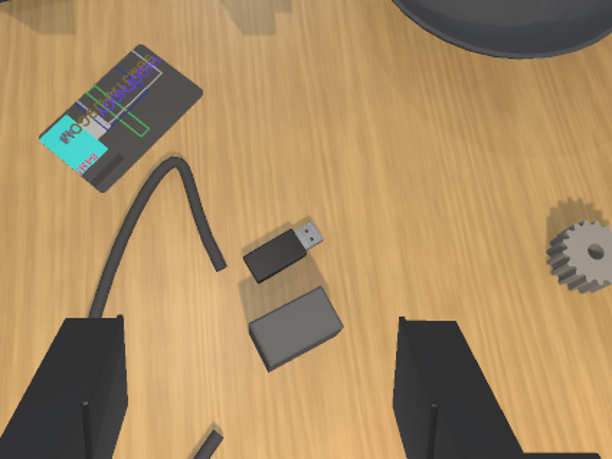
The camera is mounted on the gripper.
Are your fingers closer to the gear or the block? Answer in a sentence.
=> It's the block.
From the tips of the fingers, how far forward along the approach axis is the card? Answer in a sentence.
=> That'd be 0.250m.
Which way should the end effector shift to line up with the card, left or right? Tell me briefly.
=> Easy: left.
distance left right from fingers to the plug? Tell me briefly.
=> 0.009m right, more or less.
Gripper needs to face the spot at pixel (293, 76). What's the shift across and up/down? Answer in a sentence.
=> Move 0.018m right and 0.015m up to align with the spot at pixel (293, 76).
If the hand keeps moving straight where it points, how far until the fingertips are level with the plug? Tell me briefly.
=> 0.193m ahead.
